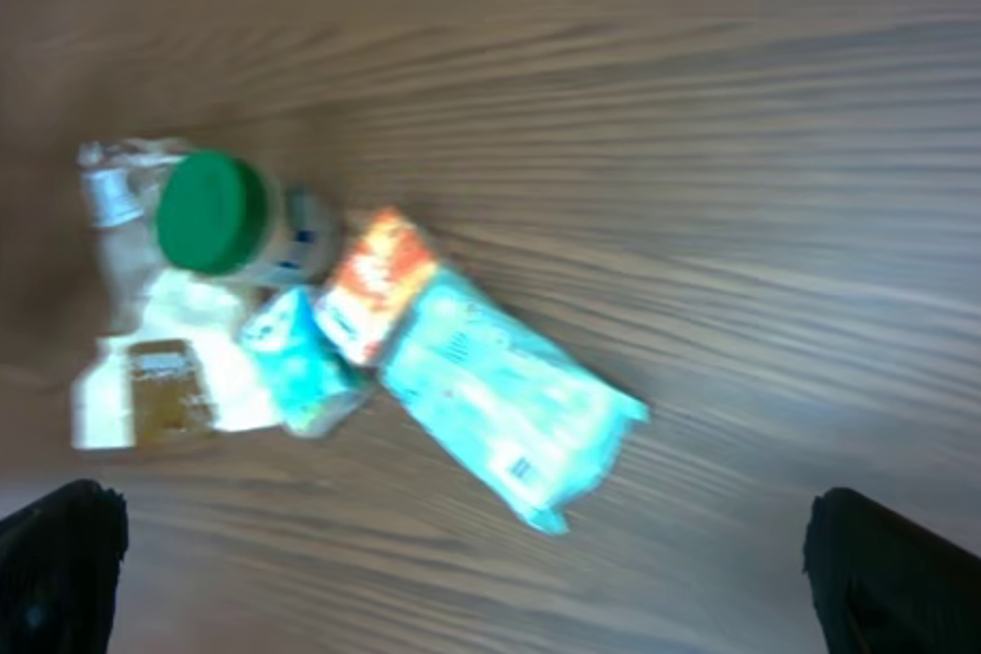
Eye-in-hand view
If the photo were rotated 90 degrees clockwise, which would be further left: the teal packet at (516, 409) or the jar lid? Answer: the teal packet
Is nudging the jar lid to the right in the camera frame the way to close the gap between it and the gripper? Answer: yes
Would a robot that believes the jar lid is further left than the teal packet at (516, 409) in this view be mistaken? Answer: no
